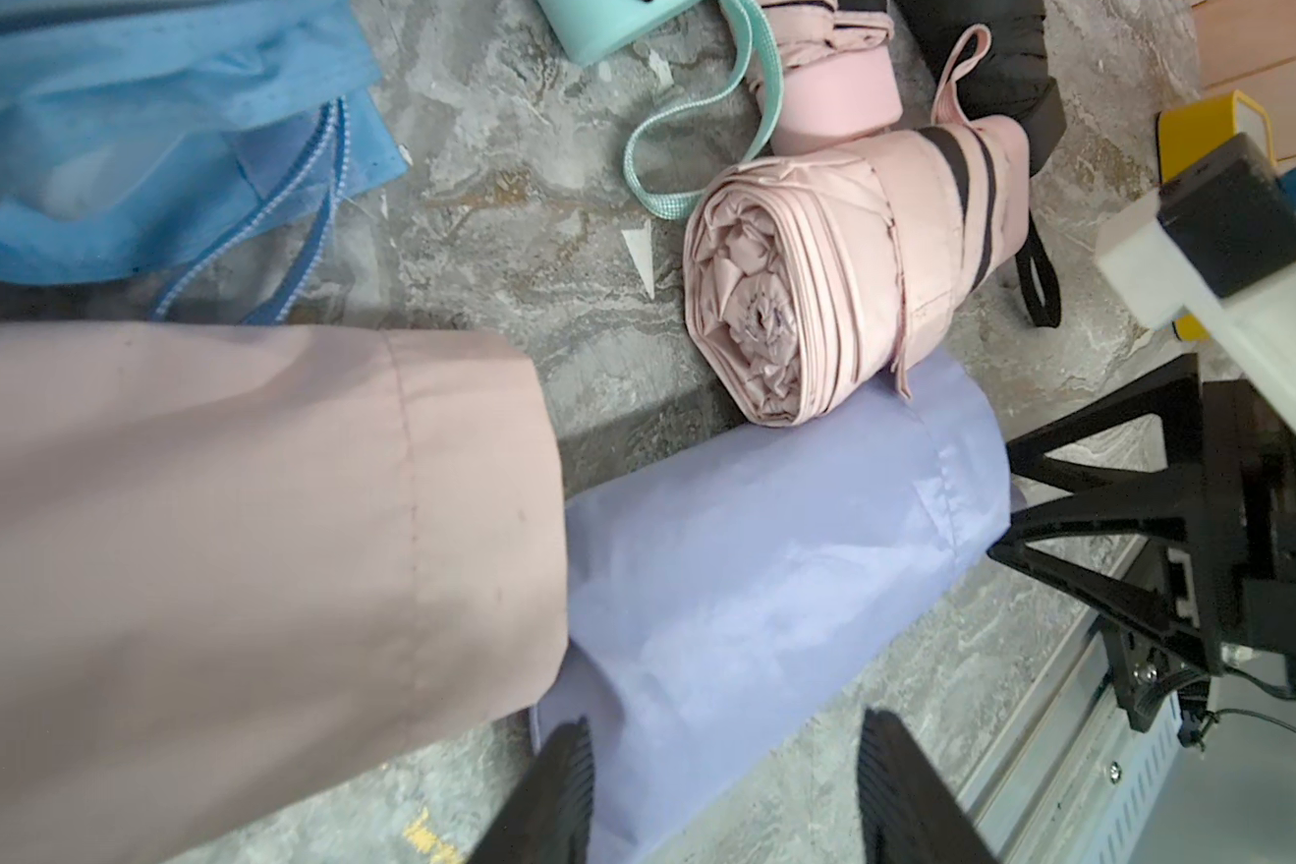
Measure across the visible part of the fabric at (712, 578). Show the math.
Real size ≈ 7.3 cm
Edge pixels: (618, 478), (828, 701)
Apparent size = √((828 − 618)² + (701 − 478)²) = 306 px
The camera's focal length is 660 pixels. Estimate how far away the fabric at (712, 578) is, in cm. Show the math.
Depth = focal length × real size ÷ apparent size = 660 × 7.3 ÷ 306 = 15.7 cm
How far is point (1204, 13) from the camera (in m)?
0.559
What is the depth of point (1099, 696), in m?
0.336
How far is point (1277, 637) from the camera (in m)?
0.193
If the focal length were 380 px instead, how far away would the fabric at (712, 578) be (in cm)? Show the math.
Depth = focal length × real size ÷ apparent size = 380 × 7.3 ÷ 306 = 9.1 cm
